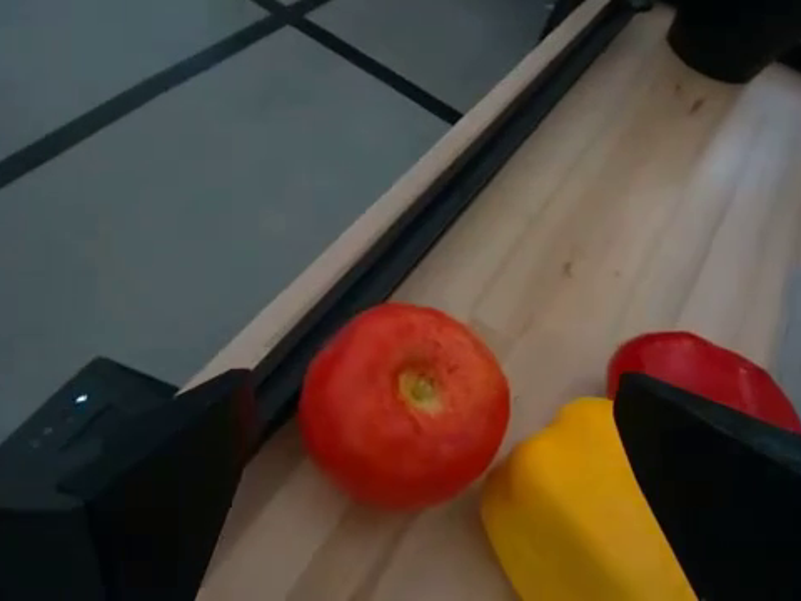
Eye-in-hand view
Check the wrist cam and decide if the hand goes up or down to aim at the yellow pepper at (571, 526). Reply in plain English.
Down in the wrist-cam view.
Estimate the distance from the camera to the red tomato-like fruit at (404, 401). Reply in plain English.
That's 166 millimetres.
Does pointing the jaws straight at the red tomato-like fruit at (404, 401) require an upward or a downward shift in the gripper camera image? Reply in plain English.
Shift down.
Quick check: fingertips to the red tomato at (686, 361), along the approach axis, how far? Reply in plain English.
That'd be 94 millimetres.
Is the yellow pepper at (571, 526) on the left or right of the gripper as seen in the photo? Reply in plain English.
Right!
What's the left-right separation from the fingertips to the red tomato-like fruit at (404, 401)? Reply in plain English.
8 millimetres left, roughly.
which way to nudge the arm for the red tomato at (686, 361), left or right
Reply in plain English.
From what I can see, right.
Along the gripper's pointing direction, how far is the fingertip plane from the yellow pepper at (571, 526)? Reply in plain English.
Roughly 32 millimetres.
